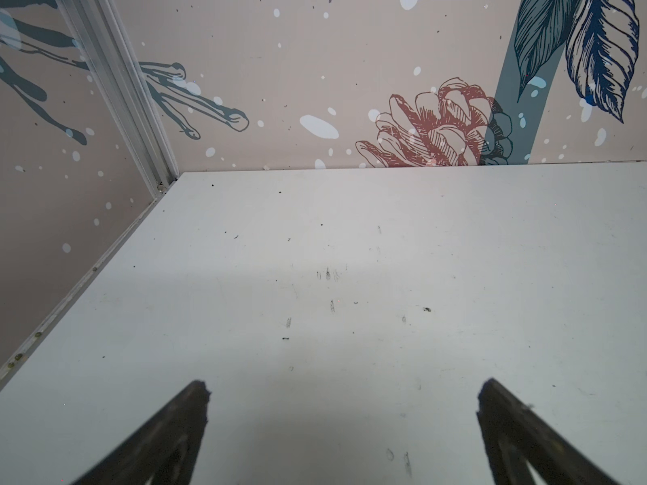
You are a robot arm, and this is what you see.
Question: Please determine how far apart the surface at x=118, y=173 and the surface at x=342, y=416 are. Report lengths in inches. Use a full sentence.
Answer: From the surface at x=118, y=173 to the surface at x=342, y=416 it is 17.3in.

Question: In terms of depth, which comes first from the camera: the surface at x=619, y=431 or the surface at x=510, y=239? Use a full sentence.
Answer: Comparing how far the surface at x=619, y=431 and the surface at x=510, y=239 are from the camera, the nearer is the surface at x=619, y=431.

Question: How do the surface at x=66, y=336 and the surface at x=118, y=173 compare, which is closer to the camera? Use a full sentence.
Answer: Weighing the surface at x=66, y=336 against the surface at x=118, y=173 for camera distance, the nearer is the surface at x=66, y=336.

Question: camera to the surface at x=620, y=179 distance pls
Report lengths in inches. Use a full sentence.
Answer: The distance between the camera and the surface at x=620, y=179 comes out to 14.7in.

